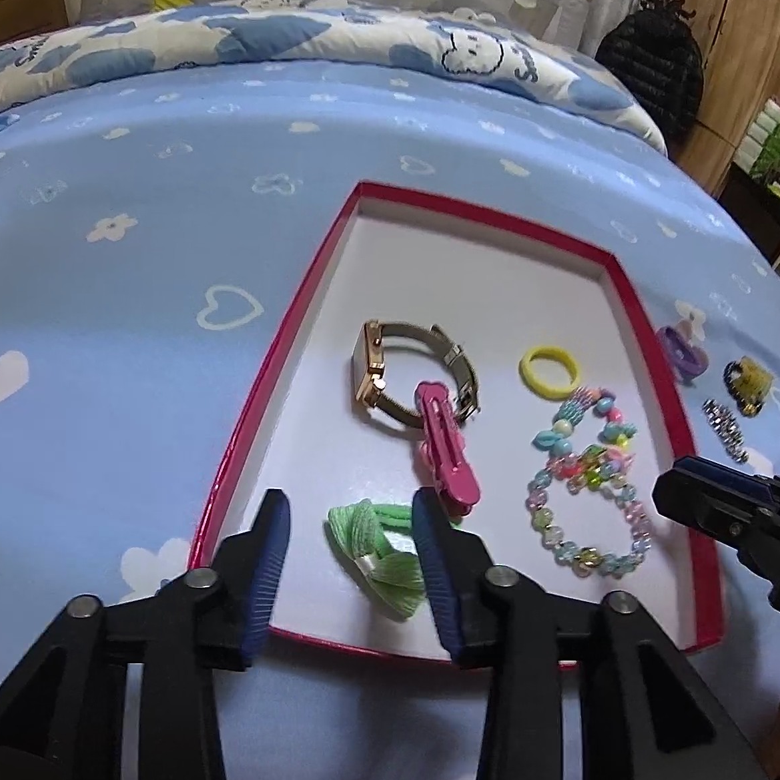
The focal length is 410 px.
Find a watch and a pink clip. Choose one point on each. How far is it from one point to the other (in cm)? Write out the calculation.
Watch: pixel (367, 361), depth ≈ 17.5 cm
Pink clip: pixel (442, 449), depth ≈ 16.2 cm
Offset in the image plane ≈ 4.6 cm
Depth offset = 17.5 - 16.2 = 1.3 cm
Distance = √(offset in the image plane² + depth offset²) = √(4.6² + 1.3²) = 4.8 cm
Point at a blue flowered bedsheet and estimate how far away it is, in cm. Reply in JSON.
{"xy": [11, 446], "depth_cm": 14.9}
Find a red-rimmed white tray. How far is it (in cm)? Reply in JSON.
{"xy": [508, 286], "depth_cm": 25.6}
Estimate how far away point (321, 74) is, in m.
0.578
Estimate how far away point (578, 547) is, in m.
0.150
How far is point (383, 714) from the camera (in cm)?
10.8
